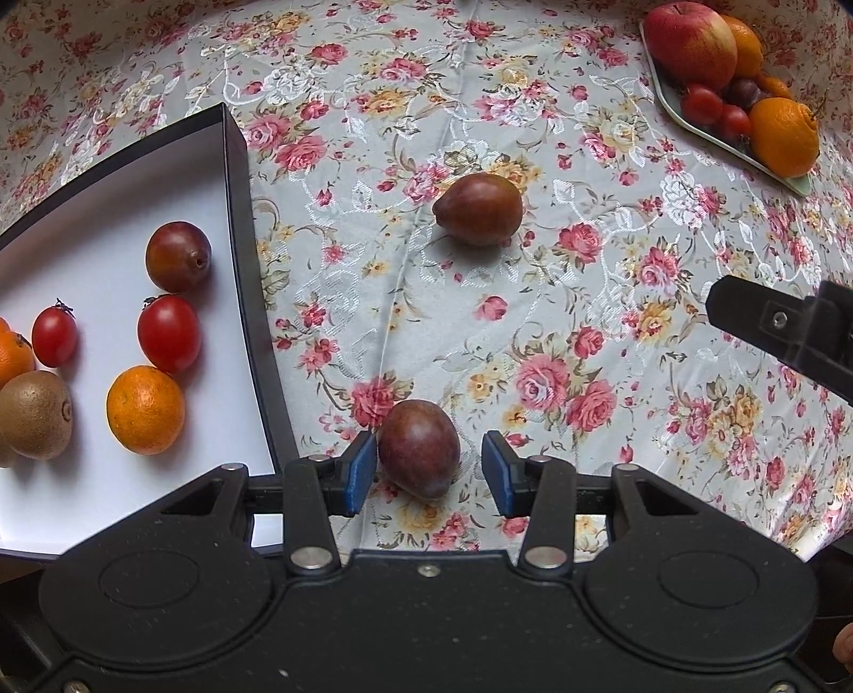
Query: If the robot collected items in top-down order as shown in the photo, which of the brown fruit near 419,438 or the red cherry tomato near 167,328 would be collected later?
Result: the brown fruit
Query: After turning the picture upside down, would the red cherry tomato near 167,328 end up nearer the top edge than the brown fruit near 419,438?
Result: no
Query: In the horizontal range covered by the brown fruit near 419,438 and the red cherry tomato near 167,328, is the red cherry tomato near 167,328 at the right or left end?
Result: left
